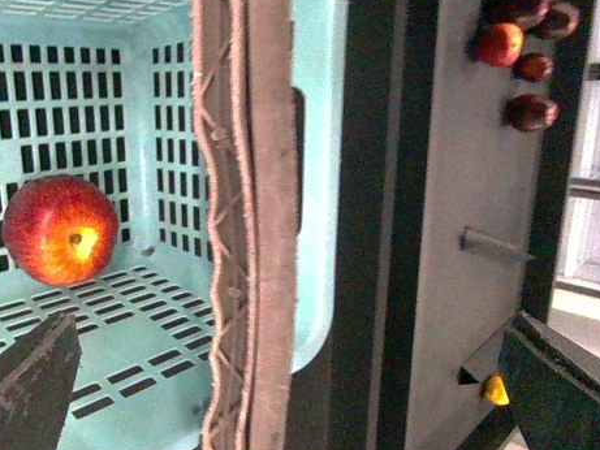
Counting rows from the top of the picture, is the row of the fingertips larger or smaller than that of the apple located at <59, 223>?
larger
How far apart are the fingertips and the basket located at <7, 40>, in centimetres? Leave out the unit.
35.1
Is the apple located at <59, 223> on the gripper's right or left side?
left
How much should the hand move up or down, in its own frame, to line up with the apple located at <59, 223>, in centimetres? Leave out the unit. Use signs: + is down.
11.9
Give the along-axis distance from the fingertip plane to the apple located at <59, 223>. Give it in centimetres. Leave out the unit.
24.4
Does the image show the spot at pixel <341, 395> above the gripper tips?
no
